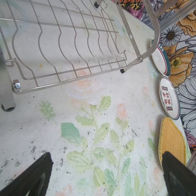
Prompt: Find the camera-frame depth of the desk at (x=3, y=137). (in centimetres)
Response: I'd say 18 cm.

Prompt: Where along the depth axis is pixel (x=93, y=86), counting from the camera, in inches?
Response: Estimated at 12 in.

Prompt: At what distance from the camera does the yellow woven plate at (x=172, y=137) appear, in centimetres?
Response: Roughly 44 cm from the viewpoint.

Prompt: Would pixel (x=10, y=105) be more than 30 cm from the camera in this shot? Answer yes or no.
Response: no

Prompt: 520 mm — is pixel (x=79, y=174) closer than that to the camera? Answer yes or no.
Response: yes

